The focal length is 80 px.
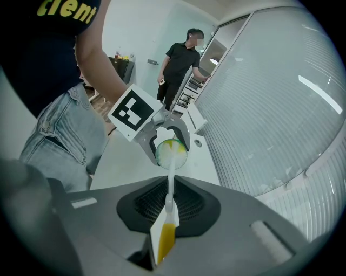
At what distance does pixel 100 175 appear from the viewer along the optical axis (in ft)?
0.718

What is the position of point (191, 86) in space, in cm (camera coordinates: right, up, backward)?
(54.2, 134.4, -200.7)

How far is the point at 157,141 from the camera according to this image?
43.2 cm

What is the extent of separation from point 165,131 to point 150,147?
0.315 meters

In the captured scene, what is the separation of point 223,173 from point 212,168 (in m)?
0.114

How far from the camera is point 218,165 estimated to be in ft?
1.693

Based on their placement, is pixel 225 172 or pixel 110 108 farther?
pixel 110 108

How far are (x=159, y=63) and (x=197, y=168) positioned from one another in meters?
1.903

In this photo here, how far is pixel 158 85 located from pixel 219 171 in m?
1.888

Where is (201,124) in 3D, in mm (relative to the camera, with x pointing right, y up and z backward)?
(249, 94, -662)

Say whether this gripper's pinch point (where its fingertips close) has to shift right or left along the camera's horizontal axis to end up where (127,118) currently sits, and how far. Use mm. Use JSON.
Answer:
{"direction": "left", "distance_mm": 67}

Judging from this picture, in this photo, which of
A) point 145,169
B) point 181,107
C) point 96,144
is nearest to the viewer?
point 96,144

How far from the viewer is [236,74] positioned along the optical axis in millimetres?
475

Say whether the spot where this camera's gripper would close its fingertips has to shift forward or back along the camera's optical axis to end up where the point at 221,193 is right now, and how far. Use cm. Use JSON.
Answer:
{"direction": "back", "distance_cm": 5.5}

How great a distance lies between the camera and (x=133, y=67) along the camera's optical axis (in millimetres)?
1316

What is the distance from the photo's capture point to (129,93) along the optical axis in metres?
0.109

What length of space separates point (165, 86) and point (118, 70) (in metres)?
0.944

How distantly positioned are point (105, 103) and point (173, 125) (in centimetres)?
200.5

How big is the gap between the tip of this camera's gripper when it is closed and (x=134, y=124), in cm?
9.9

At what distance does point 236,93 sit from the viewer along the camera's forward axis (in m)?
0.480

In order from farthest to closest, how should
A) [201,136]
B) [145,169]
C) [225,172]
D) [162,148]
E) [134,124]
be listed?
[201,136], [225,172], [145,169], [162,148], [134,124]

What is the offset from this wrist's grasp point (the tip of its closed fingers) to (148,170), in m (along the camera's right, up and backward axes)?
(-0.087, -0.088, -0.206)

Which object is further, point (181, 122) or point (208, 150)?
point (208, 150)

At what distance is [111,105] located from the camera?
4.727 ft

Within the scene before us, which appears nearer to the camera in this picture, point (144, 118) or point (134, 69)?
point (144, 118)

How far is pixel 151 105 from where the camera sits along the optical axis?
0.441 feet

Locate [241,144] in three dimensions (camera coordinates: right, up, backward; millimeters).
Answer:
(422, -54, -400)
